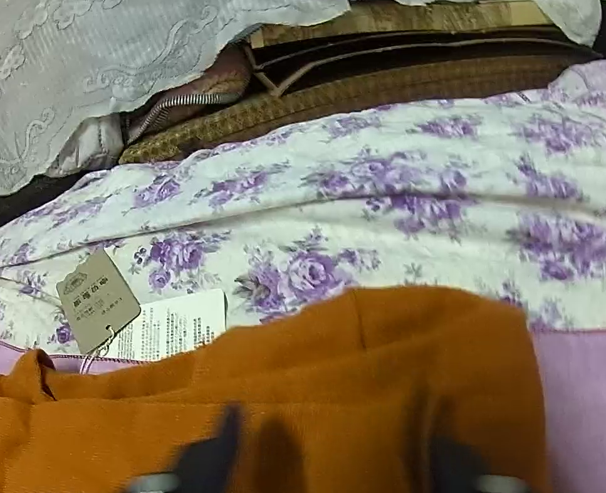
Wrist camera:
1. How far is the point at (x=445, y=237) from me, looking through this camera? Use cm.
20.9 cm
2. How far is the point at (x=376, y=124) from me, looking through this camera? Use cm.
29.0 cm
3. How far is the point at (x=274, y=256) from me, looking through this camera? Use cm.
22.2 cm
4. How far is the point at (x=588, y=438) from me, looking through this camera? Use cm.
10.8 cm
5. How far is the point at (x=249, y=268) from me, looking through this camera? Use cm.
22.2 cm
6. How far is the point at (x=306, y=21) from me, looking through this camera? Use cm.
35.6 cm
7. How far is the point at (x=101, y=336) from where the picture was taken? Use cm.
20.8 cm
